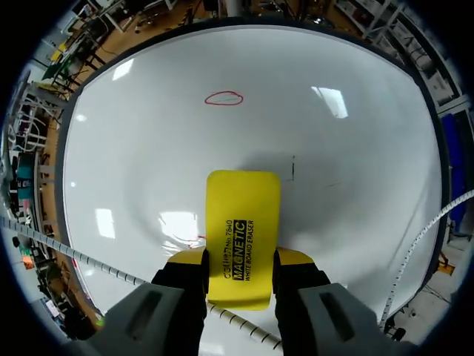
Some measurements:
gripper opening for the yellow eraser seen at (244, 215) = 4.3cm
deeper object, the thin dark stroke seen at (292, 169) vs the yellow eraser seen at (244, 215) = The thin dark stroke
